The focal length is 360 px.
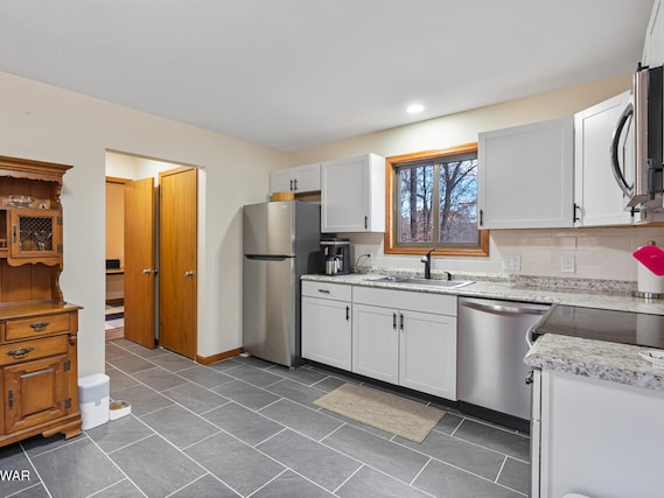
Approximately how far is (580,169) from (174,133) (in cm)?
339

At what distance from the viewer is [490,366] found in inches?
101

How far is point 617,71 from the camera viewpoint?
2.61m

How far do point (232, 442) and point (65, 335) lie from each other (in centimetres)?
130

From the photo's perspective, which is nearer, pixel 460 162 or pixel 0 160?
pixel 0 160

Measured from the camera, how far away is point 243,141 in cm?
416

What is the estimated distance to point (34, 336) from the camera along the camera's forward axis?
2.18 m

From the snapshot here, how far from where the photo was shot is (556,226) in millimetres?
2622

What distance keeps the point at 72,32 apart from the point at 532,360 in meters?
2.72

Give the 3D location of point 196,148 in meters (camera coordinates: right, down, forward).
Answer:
(-1.39, -1.03, 3.67)

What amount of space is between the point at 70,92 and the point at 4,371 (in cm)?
205

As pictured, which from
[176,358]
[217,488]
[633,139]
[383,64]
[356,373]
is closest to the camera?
[633,139]

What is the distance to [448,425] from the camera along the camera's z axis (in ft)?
8.46

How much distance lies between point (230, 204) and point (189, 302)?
1173 millimetres

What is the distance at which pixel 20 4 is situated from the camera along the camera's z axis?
1743mm

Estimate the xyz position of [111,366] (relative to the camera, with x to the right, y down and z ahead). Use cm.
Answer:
(-228, 122, 366)

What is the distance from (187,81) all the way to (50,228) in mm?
1416

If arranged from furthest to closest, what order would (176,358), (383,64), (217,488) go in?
(176,358) > (383,64) > (217,488)

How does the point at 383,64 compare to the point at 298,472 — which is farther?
the point at 383,64

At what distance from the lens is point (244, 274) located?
4.08m

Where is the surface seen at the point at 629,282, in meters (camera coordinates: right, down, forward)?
(2.06, 0.23, 2.61)

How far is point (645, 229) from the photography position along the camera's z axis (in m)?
2.58

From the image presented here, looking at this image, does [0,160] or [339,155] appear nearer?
[0,160]
